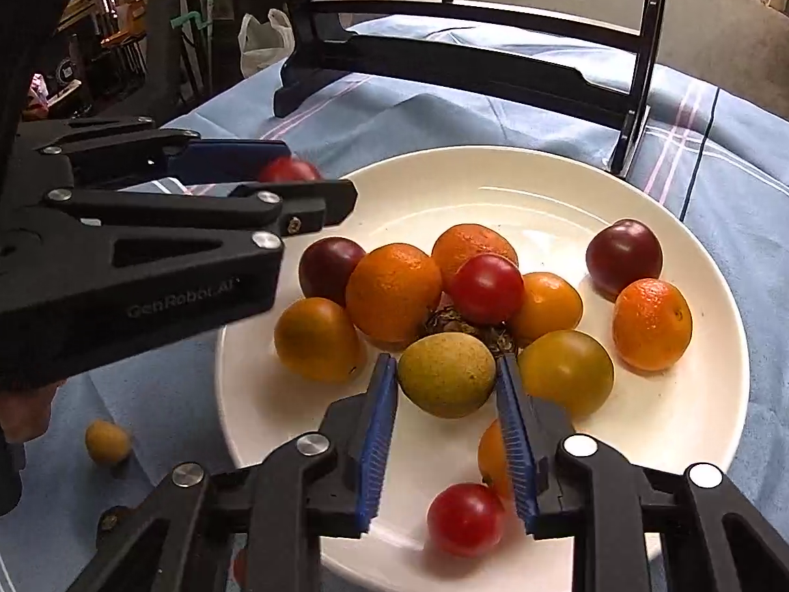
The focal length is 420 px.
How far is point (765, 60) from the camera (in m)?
0.647
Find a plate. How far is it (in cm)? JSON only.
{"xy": [684, 259], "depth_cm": 20.7}
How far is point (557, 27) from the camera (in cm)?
27.5
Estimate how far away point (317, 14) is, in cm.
38.3
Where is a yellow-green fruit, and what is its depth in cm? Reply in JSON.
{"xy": [446, 374], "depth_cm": 11.1}
